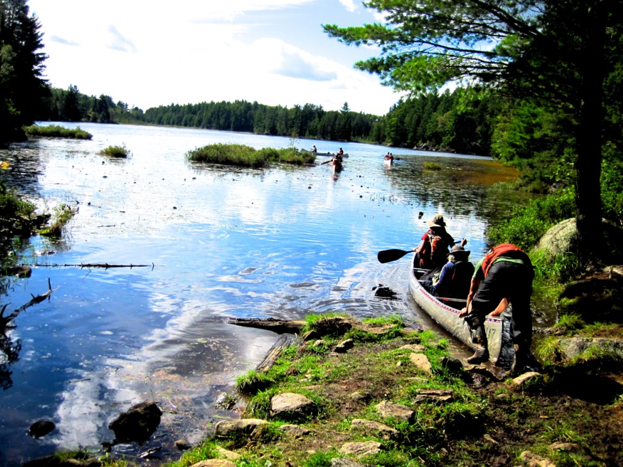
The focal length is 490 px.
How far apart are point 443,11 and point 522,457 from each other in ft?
31.7

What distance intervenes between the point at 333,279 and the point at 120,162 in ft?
97.9

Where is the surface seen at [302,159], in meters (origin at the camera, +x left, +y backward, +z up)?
(0.94, -51.33, 7.74)

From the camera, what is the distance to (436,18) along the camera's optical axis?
11209 millimetres

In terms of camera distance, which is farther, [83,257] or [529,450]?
[83,257]

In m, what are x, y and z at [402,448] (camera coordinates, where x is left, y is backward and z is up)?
(-0.88, -4.72, -2.08)

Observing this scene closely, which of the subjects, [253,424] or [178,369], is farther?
[178,369]

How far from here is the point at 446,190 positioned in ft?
121

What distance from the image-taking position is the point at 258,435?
17.0 ft

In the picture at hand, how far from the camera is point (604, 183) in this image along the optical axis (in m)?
15.3

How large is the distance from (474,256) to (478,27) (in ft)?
24.7

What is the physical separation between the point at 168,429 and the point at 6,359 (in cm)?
336

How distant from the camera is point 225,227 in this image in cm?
1825

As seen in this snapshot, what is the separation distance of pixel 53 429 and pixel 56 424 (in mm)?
112

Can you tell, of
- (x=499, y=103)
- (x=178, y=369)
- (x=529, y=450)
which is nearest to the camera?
(x=529, y=450)

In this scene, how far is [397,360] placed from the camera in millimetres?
7275

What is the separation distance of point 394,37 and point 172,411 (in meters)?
9.78

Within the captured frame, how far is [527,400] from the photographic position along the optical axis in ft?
19.2

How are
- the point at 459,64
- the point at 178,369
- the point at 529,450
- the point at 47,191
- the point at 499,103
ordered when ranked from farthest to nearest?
the point at 47,191, the point at 499,103, the point at 459,64, the point at 178,369, the point at 529,450

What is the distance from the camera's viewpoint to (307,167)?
48.5 meters

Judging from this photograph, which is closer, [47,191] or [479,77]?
[479,77]

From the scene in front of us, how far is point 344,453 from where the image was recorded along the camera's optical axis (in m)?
4.53

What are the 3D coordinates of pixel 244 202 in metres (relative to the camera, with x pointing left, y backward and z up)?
(3.31, -24.01, 1.51)
